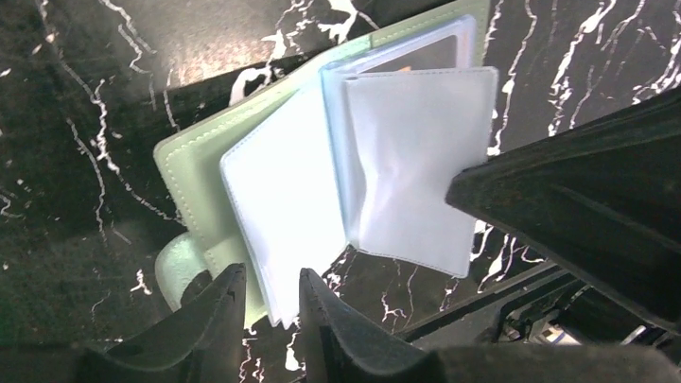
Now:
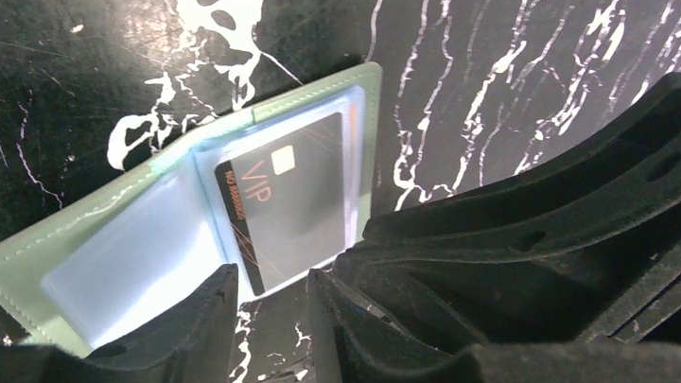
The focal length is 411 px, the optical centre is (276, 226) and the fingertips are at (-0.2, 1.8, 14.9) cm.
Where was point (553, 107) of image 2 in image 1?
[652, 71]
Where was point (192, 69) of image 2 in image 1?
[300, 27]
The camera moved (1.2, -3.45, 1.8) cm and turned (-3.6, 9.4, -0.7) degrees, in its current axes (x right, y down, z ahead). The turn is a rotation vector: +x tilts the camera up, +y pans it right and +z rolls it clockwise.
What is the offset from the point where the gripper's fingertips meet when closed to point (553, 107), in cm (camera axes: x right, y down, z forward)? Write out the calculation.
In image 1: (652, 71)
Lens distortion: small
Corrected for the turn = (652, 71) rotated by (3.6, -9.4, 0.7) degrees = (552, 66)
Shift in y = 66 - 107 = -41 px
Pixels from centre = 66 - 226 = -160 px
Depth = (focal length * move down - pixels from centre * move ahead) / shift = (411 * (-3.45) - (-160) * 1.8) / (-41) = (-1417.95 - (-288)) / (-41) = -1129.95 / (-41) = 27.6 cm
Right of the camera ≈ 18.9 cm
Down from the camera ≈ -8.1 cm
Offset = (right, down, depth) - fingertips = (18.9, -8.1, 27.6) - (-0.2, 1.8, 14.9) = (19.1, -9.9, 12.7) cm
Between the fingers? no
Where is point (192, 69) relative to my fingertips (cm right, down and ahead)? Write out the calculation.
In image 1: (300, 27)
Lens distortion: small
Corrected for the turn = (300, 27) rotated by (3.6, -9.4, 0.7) degrees = (235, -7)
Shift in y = -7 - 69 = -76 px
Pixels from centre = -7 - 226 = -233 px
Depth = (focal length * move down - pixels from centre * move ahead) / shift = (411 * (-3.45) - (-233) * 1.8) / (-76) = (-1417.95 - (-419.4)) / (-76) = -998.55 / (-76) = 13.1 cm
Right of the camera = (x - centre x) * depth / focal length = (192 - 276) * 13.1 / 411 = -2.7 cm
Down from the camera = (y - centre y) * depth / focal length = (69 - 226) * 13.1 / 411 = -5.0 cm
Offset = (right, down, depth) - fingertips = (-2.7, -5.0, 13.1) - (-0.2, 1.8, 14.9) = (-2.5, -6.8, -1.8) cm
Between the fingers? no
